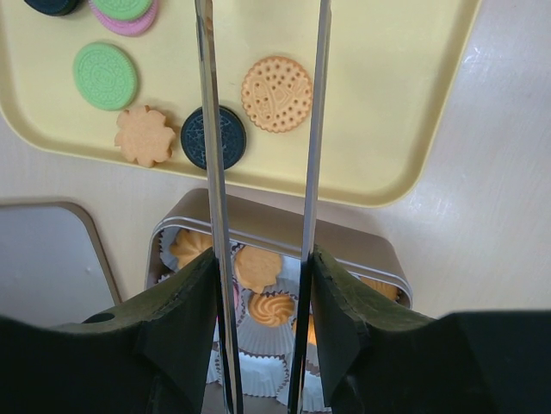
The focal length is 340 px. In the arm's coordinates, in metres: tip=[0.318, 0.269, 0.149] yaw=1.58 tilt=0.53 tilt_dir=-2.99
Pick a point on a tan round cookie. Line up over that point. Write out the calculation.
Tan round cookie: at (276, 94)
Spot straight below the gripper: (283, 183)
Gap right in the image ~ -0.003 m
Gap up in the image ~ 0.064 m
Image right, in the arm's axes = (cos(yaw), sin(yaw)) = (cos(1.58), sin(1.58)) = (-0.009, 1.000)
Image up, in the arm's axes = (-sin(yaw), cos(yaw)) = (-1.000, -0.009)
Move = gap right * image right + gap up * image up = -0.003 * (-0.009, 1.000) + 0.064 * (-1.000, -0.009) = (-0.064, -0.004) m
New position = tip + move = (0.318, 0.269) + (-0.064, -0.004) = (0.254, 0.265) m
Distance to move = sqrt((-0.064)**2 + (-0.004)**2) = 0.064 m
Lined up to begin with (within 0.02 m)? 0.064 >= 0.02, so no
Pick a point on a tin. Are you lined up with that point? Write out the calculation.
Tin: at (258, 226)
Spot straight below the gripper: (283, 183)
Gap right in the image ~ -0.016 m
Gap up in the image ~ -0.023 m
Image right, in the arm's axes = (cos(yaw), sin(yaw)) = (cos(1.58), sin(1.58)) = (-0.009, 1.000)
Image up, in the arm's axes = (-sin(yaw), cos(yaw)) = (-1.000, -0.009)
Move = gap right * image right + gap up * image up = -0.016 * (-0.009, 1.000) + (-0.023) * (-1.000, -0.009) = (0.023, -0.016) m
New position = tip + move = (0.318, 0.269) + (0.023, -0.016) = (0.341, 0.253) m
Distance to move = sqrt(0.023**2 + (-0.016)**2) = 0.028 m
Lined up (within 0.02 m)? 0.028 >= 0.02, so no
